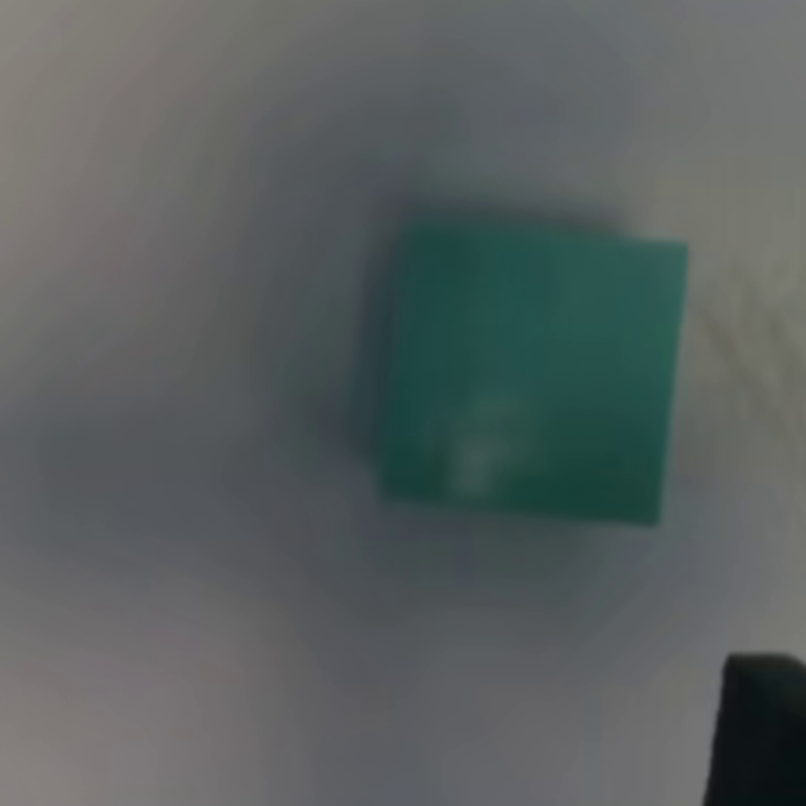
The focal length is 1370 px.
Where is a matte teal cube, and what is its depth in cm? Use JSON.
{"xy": [528, 392], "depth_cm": 19.6}
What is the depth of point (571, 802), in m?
0.24
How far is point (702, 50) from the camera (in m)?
0.24
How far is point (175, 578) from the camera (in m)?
0.24
